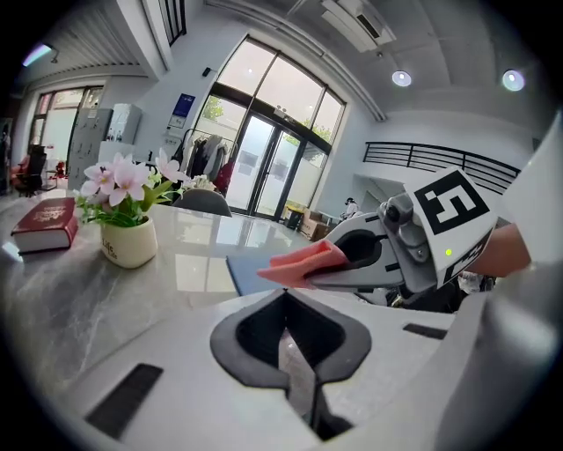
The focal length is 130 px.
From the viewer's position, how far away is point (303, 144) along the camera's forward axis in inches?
132.00

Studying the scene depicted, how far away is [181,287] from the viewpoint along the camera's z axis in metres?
0.187

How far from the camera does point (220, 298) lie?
204mm

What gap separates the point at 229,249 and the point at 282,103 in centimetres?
389.3

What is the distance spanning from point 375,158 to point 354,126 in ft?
4.146

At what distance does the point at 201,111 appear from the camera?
2.059 m

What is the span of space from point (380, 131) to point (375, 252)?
18.705ft

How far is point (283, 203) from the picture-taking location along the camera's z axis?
11.992ft

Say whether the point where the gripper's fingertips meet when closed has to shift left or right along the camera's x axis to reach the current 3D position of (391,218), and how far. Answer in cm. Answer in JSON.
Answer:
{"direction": "right", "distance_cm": 10.3}

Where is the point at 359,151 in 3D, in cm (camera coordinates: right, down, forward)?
(259.3, -240.0, 379.8)

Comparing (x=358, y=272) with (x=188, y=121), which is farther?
(x=188, y=121)

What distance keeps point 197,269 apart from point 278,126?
12.175 ft

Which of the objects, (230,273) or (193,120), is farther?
(193,120)

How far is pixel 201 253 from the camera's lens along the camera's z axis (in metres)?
0.298

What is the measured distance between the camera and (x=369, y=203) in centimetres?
478.6

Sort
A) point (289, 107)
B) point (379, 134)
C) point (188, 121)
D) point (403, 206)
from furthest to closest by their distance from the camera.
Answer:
point (379, 134) → point (289, 107) → point (188, 121) → point (403, 206)

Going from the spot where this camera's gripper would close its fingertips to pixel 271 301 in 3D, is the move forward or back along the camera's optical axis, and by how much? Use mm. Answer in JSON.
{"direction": "back", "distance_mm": 28}

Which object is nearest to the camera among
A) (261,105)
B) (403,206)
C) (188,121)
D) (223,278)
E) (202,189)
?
(403,206)

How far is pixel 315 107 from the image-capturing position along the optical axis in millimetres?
3058

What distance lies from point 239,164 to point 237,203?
964mm

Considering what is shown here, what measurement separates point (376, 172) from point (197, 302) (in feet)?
15.776

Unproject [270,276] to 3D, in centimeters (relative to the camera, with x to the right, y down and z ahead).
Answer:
(-1.4, 6.2, 15.0)

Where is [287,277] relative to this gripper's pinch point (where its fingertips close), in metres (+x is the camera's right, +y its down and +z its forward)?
(-0.002, 0.009, 0.035)

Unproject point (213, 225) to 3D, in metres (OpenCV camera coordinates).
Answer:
(-0.259, 0.010, 0.468)

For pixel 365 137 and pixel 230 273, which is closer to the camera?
pixel 230 273

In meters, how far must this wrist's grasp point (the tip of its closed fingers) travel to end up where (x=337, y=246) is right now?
0.079

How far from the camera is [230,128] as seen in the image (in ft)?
8.139
